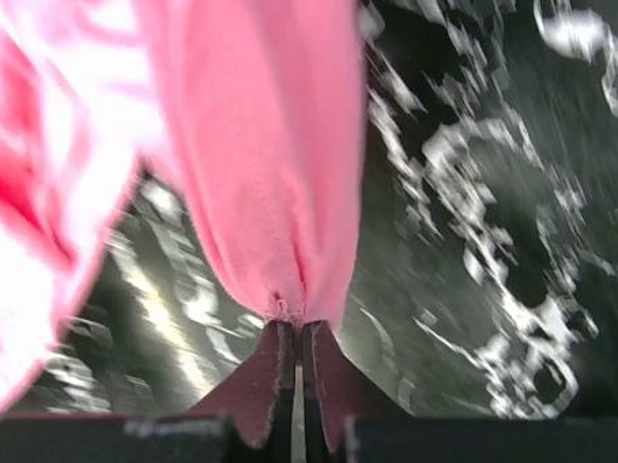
Guess how far point (502, 274) is from the lens.
Approximately 11.7 in
Guess how far point (45, 60) is from the lens.
Approximately 11.1 in
Guess how far point (404, 51) is from the lens.
Approximately 11.0 in
Guess how far point (537, 157) is from the lens.
Approximately 10.9 in
Guess how far point (377, 164) is from the lens.
Approximately 11.7 in
